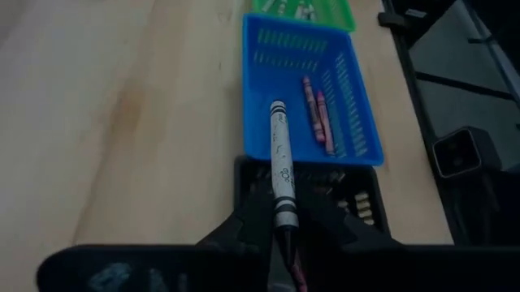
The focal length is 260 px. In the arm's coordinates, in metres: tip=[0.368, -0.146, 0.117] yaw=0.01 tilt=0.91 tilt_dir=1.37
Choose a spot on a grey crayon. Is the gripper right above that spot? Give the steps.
Grey crayon: at (279, 162)
Where the gripper would land: (237, 247)
Offset right in the picture ≈ -0.006 m (as if seen from straight overhead; perspective puts the point's pixel right of the landing spot)
Offset up in the picture ≈ 0.008 m
Picture right, in the arm's axes = (cos(yaw), sin(yaw)) = (cos(0.01), sin(0.01)) = (1.000, 0.010)
Picture up, in the arm's axes = (-sin(yaw), cos(yaw)) = (-0.010, 1.000)
Move = offset right * picture right + offset up * picture up = -0.006 * (1.000, 0.010) + 0.008 * (-0.010, 1.000) = (-0.006, 0.008) m
Goal = tip + move = (0.368, -0.146) + (-0.006, 0.008) = (0.362, -0.138) m
Distance to move = sqrt((-0.006)^2 + 0.008^2) = 0.010 m
Lined up (within 0.02 m)? 0.010 < 0.02, so yes
